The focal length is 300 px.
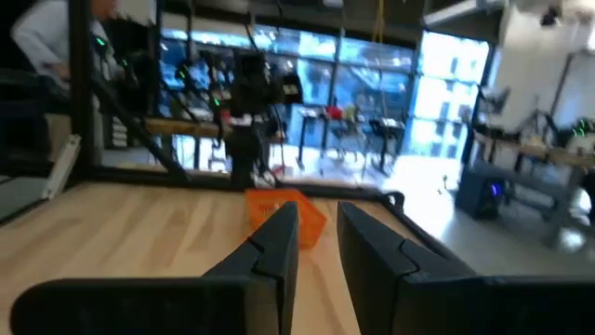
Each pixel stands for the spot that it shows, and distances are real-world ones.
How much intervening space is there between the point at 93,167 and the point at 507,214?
12.956 feet

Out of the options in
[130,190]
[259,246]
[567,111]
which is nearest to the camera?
[259,246]

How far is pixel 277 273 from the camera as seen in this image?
61 millimetres

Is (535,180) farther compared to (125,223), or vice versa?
(535,180)

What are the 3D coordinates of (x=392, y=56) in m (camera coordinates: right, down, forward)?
(1.286, -1.460, 4.011)

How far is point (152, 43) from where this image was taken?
1914 mm

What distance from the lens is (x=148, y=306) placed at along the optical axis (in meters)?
0.036

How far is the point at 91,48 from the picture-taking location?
0.645m

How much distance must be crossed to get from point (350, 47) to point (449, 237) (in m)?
2.596

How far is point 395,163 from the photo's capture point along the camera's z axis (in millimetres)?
4296

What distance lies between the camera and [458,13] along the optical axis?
387.0 centimetres

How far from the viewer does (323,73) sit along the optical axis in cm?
395.1

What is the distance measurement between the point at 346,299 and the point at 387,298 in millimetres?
371

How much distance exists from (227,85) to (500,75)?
4.291m

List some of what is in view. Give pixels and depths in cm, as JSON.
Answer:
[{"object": "red tray", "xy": [310, 224], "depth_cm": 50.0}]

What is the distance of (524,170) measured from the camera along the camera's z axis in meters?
3.431

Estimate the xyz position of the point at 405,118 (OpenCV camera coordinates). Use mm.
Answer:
(1516, -660, 4180)

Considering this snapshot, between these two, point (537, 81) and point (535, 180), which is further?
point (537, 81)
